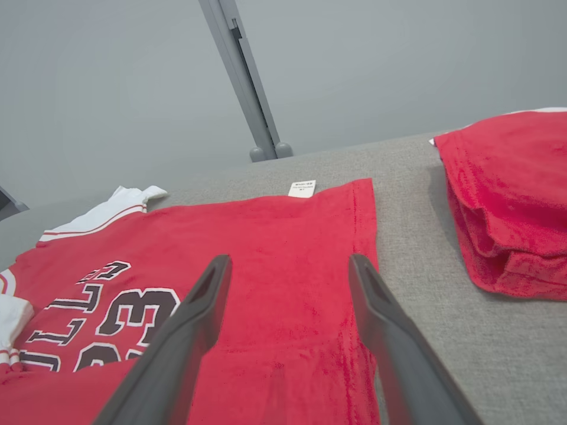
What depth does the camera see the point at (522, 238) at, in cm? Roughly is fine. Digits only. 15
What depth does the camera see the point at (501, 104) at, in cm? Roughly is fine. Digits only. 57
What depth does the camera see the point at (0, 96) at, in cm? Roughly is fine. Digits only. 78
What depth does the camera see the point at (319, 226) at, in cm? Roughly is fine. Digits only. 24
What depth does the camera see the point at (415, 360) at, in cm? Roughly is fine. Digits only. 6
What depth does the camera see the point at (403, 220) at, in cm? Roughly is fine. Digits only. 23
